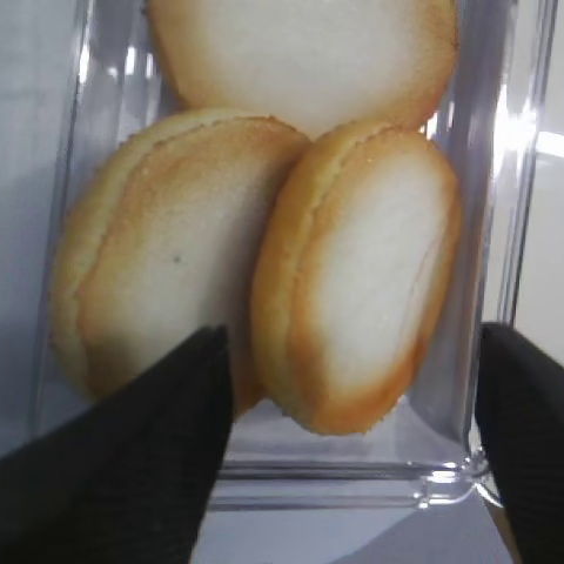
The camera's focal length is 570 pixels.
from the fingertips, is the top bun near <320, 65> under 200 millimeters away Yes
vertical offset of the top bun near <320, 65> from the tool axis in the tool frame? 60 millimeters up
